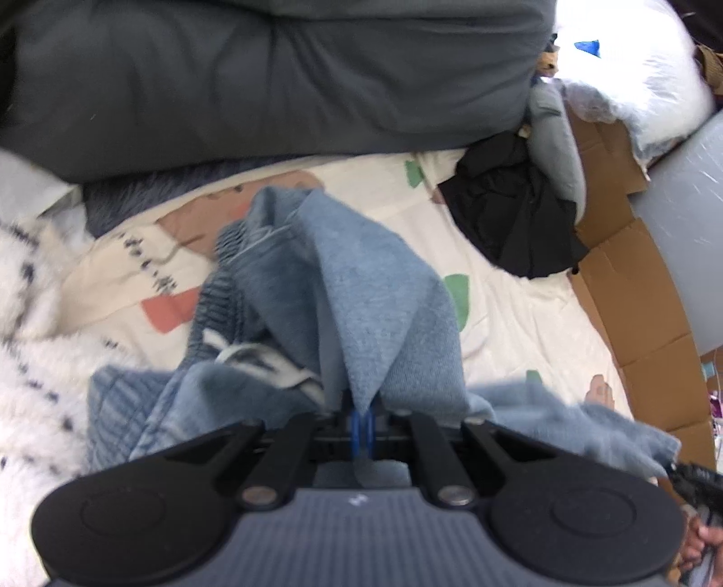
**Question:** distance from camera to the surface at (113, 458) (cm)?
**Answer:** around 10.2 centimeters

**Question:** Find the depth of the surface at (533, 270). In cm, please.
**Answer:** around 49.7 centimeters

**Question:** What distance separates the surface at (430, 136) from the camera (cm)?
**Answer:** around 45.2 centimeters

